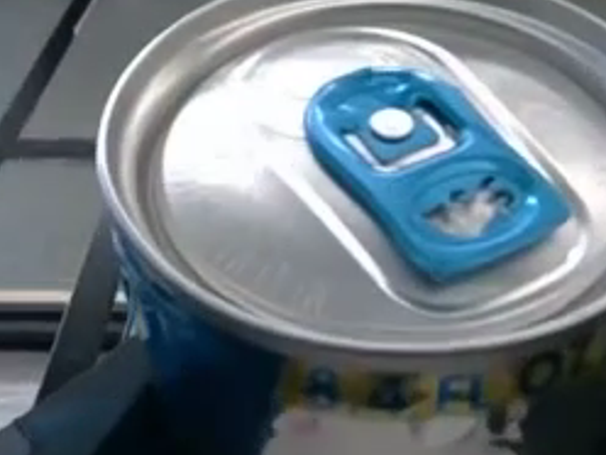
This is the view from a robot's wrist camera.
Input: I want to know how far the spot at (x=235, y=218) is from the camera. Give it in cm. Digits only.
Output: 7.2
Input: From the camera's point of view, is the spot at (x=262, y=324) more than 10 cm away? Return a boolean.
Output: False
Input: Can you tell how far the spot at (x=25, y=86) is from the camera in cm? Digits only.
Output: 196.7
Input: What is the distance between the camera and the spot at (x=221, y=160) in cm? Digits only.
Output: 7.7
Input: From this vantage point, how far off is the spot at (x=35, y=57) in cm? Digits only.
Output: 206.0
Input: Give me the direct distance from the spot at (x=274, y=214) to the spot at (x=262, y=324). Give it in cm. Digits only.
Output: 1.4
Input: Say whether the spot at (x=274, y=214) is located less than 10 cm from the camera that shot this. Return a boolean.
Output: True
